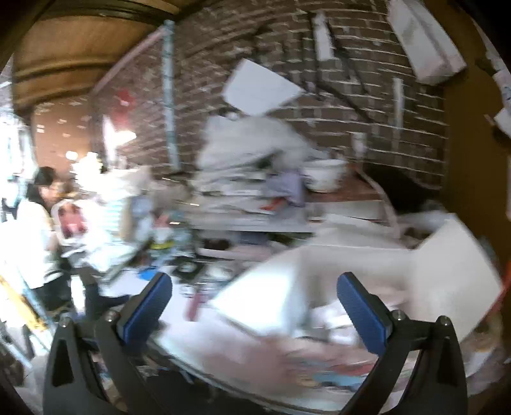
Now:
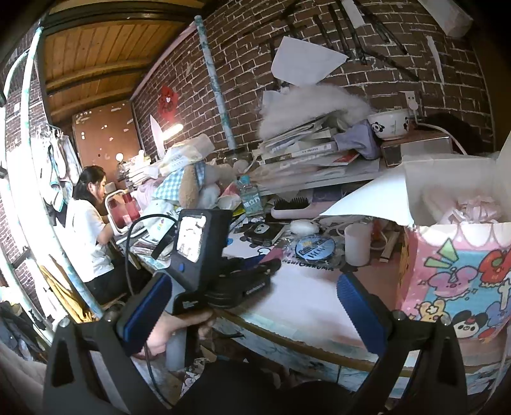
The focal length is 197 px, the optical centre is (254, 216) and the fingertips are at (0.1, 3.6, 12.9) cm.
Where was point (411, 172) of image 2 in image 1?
[313, 254]
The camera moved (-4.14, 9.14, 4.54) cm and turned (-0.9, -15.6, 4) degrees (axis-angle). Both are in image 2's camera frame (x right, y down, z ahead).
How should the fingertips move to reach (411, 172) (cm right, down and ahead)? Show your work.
Same point in image 1: (313, 254)
Lens distortion: too large to triangulate
Estimated depth ~ 17.8 cm
Right of the camera ~ 19.1 cm
Down from the camera ~ -5.3 cm
Offset = (right, down, depth) - fingertips = (19.1, -5.3, 17.8) - (0.1, 3.6, 12.9) = (19.0, -8.9, 4.9) cm
Would closing now pinch that exact spot? no
